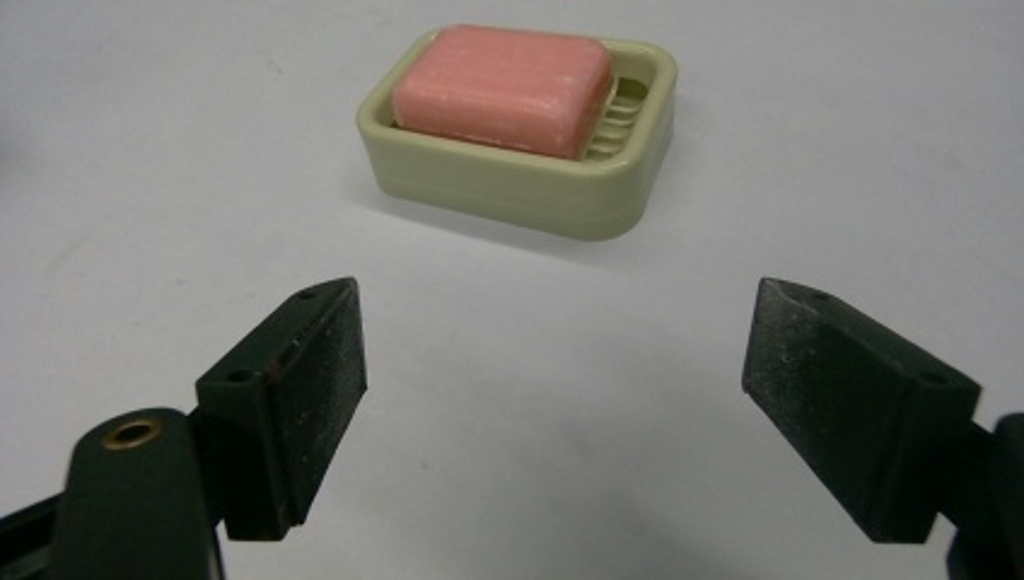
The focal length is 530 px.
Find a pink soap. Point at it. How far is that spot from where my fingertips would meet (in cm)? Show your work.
Where the fingertips would meet: at (552, 320), depth: about 11.2 cm
Pink soap: at (505, 88), depth: about 19.5 cm
Ahead = object depth - fingertip depth = 19.5 - 11.2 = 8.3 cm
Right of the fingertips: about -1.1 cm
Down from the fingertips: about -8.1 cm
Straight-line distance = sqrt(ahead^2 + right^2 + down^2) = sqrt(8.3^2 + (-1.1)^2 + (-8.1)^2) = 11.6 cm
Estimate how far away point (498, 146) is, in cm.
20.2
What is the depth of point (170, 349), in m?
0.203
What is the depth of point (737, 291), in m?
0.184
